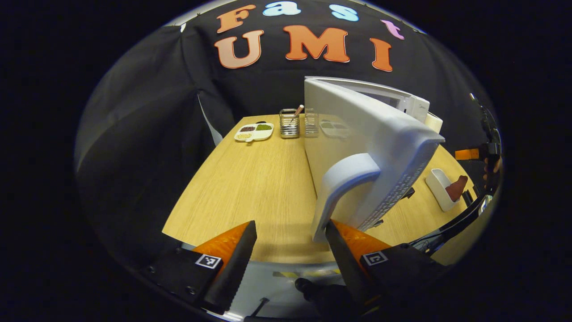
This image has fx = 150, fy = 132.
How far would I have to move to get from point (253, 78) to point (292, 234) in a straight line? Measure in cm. about 89.6 cm
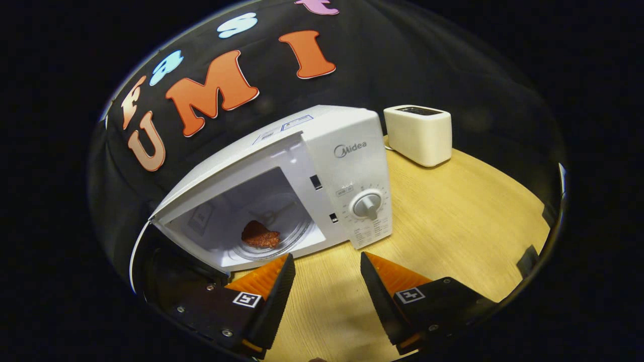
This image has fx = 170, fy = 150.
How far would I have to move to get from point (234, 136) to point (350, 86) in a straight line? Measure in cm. about 47.7 cm
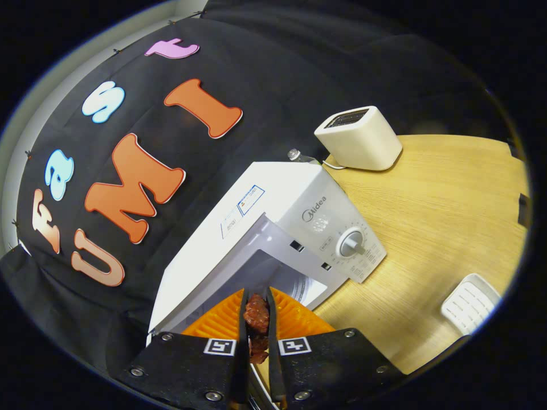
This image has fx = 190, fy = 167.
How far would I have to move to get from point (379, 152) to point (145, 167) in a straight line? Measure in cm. about 69.2 cm
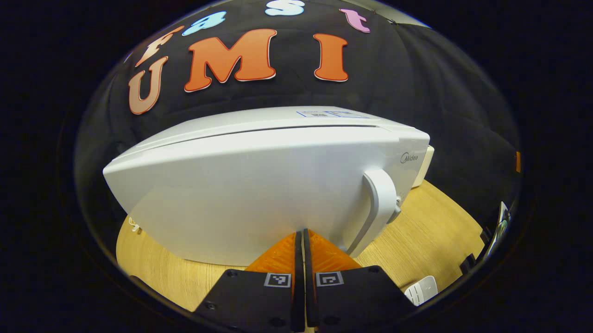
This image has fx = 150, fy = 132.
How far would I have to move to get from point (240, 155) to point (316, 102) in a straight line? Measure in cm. about 55.5 cm
